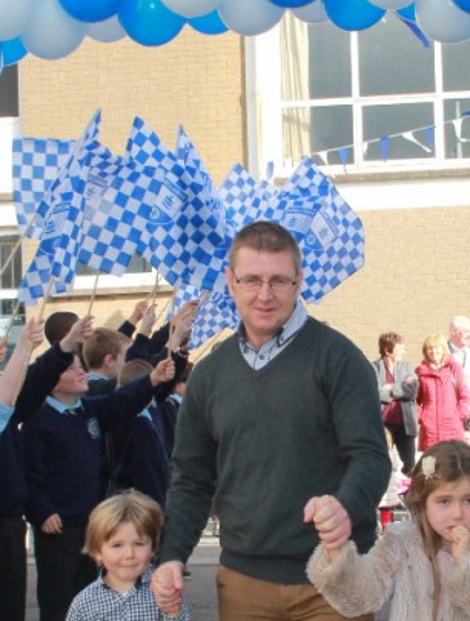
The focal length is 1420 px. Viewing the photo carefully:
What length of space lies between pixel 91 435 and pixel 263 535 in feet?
9.78

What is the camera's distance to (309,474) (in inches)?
170

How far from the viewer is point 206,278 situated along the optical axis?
8187mm

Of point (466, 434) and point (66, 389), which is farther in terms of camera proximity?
point (466, 434)

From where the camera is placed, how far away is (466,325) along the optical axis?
47.0 ft

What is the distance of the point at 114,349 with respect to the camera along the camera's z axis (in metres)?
8.23

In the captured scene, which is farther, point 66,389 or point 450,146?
point 450,146

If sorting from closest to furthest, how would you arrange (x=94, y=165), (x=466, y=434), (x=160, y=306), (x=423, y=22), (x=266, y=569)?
(x=266, y=569) → (x=423, y=22) → (x=94, y=165) → (x=466, y=434) → (x=160, y=306)

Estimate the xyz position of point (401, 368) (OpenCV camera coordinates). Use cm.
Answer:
(165, 57, 1398)

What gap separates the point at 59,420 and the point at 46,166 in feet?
4.52

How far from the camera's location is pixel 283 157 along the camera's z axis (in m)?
18.4

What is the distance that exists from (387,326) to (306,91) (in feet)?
10.8

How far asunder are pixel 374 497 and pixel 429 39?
3097 mm

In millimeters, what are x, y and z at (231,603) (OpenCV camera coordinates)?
(-13, 919, 4433)

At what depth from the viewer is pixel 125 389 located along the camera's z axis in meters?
7.07

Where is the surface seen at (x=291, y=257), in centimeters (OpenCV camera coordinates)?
(18, -17, 445)

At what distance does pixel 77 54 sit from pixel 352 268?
412 inches

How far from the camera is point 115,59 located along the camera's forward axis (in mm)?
18526

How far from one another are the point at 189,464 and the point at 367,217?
531 inches

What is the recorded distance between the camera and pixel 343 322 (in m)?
18.1

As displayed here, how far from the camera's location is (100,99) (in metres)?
18.5

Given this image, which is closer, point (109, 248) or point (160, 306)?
point (109, 248)

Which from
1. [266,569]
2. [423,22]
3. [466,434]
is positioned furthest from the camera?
[466,434]
